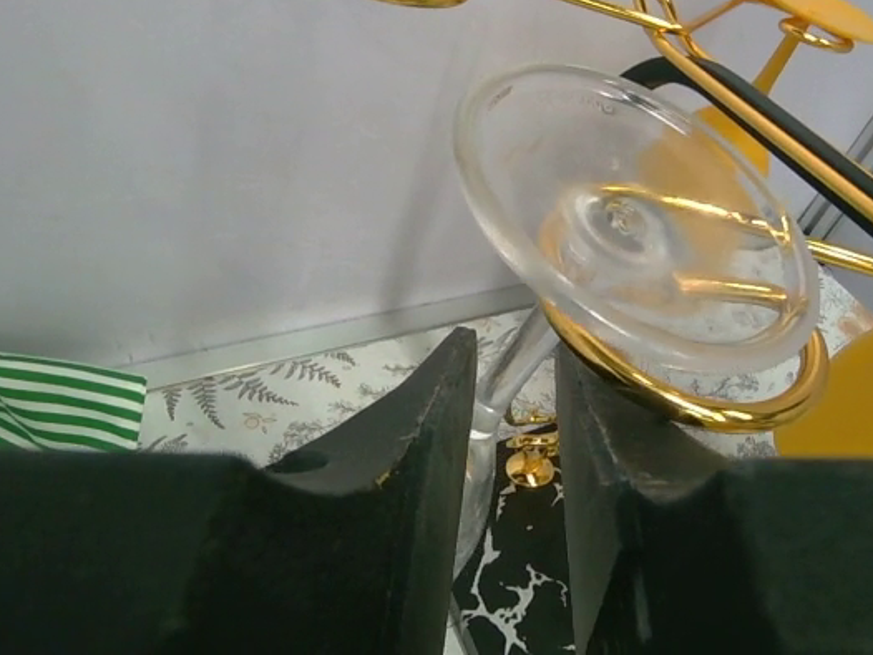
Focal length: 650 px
> how far is the green striped cloth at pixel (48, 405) in front of gripper along the direction its pointing
~3 inches.
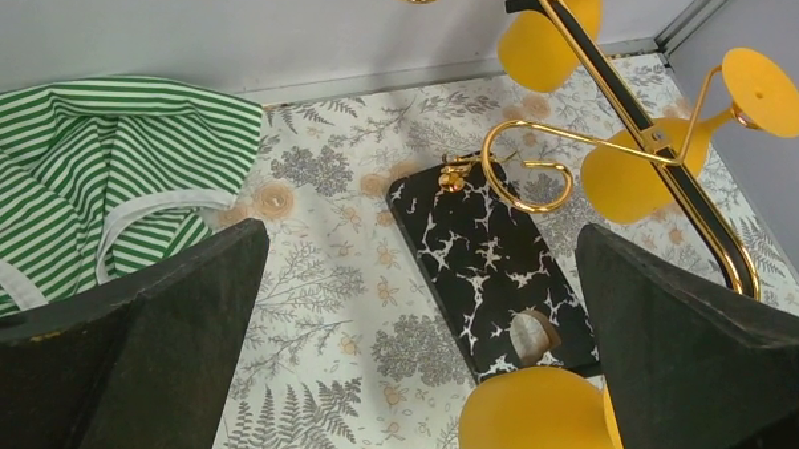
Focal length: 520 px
> how far is the green striped cloth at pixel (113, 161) in front of gripper along the direction its pointing
~9 inches.
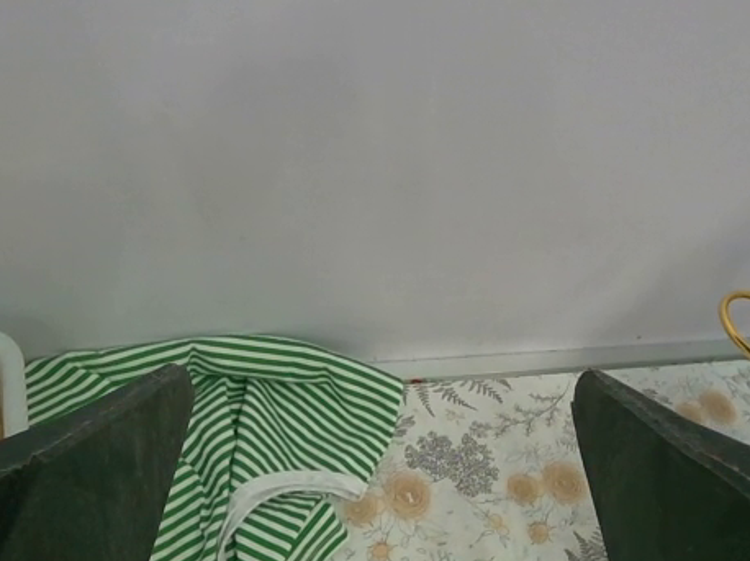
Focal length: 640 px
> how far is the striped cloth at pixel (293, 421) in front of gripper along the direction its pointing
~8 inches.
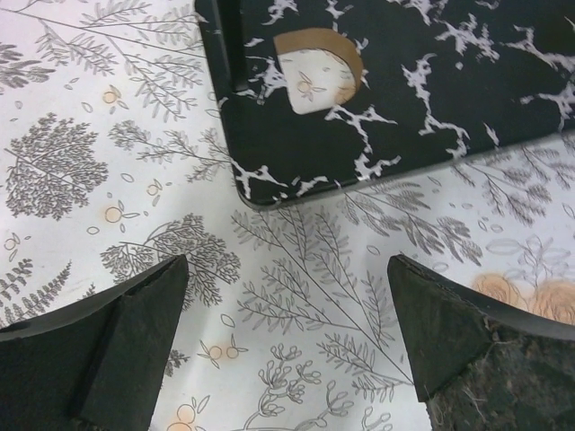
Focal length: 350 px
> how far is the thin dark post at pixel (228, 24) in front of gripper along the direction its pointing
~3 inches.
